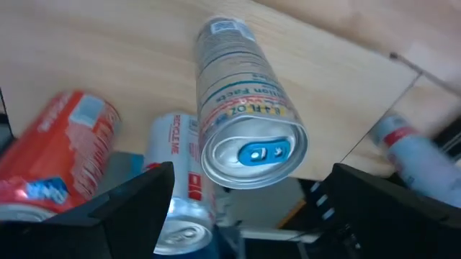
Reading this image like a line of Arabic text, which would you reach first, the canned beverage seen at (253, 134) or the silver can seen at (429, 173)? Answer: The silver can.
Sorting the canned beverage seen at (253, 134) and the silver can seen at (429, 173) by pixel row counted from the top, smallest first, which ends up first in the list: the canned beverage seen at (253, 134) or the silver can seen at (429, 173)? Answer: The canned beverage.
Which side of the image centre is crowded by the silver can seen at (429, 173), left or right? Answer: Right.
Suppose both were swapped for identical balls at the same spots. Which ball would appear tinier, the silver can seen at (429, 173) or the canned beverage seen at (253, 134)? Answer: The silver can.
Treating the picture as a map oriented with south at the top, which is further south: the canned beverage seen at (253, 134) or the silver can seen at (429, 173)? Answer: The canned beverage.
